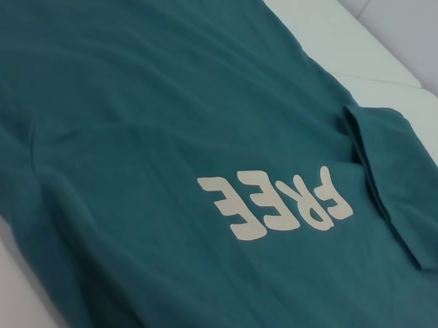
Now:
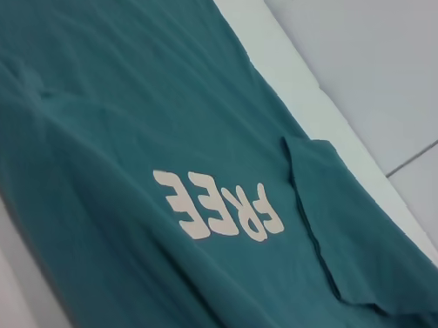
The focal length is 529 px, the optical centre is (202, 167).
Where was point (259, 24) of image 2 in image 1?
[344, 35]
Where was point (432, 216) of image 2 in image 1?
out of view
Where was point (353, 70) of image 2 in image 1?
out of view
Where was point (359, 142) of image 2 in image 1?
out of view
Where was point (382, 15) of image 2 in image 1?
out of view
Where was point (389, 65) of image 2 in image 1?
out of view
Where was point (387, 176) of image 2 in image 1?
out of view
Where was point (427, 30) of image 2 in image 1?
out of view
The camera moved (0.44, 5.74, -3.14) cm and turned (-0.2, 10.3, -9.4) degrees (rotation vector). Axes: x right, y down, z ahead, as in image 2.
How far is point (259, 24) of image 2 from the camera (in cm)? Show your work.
In image 1: (344, 35)
Lens distortion: small
Corrected for the turn = (344, 35) rotated by (0.2, -10.3, 9.4) degrees = (265, 54)
Shift in y = 54 − 24 = 30 px
Pixels from centre = 54 − 167 = -113 px
Depth = (focal length × move down − pixels from centre × move ahead) / shift = (529 × 5.74 − (-113) × (-3.14)) / 30 = (3036.46 − 354.82) / 30 = 2681.64 / 30 = 89.4 cm
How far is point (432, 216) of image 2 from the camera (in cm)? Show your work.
In image 1: out of view, so can't triangulate
Depth ≈ 85.6 cm
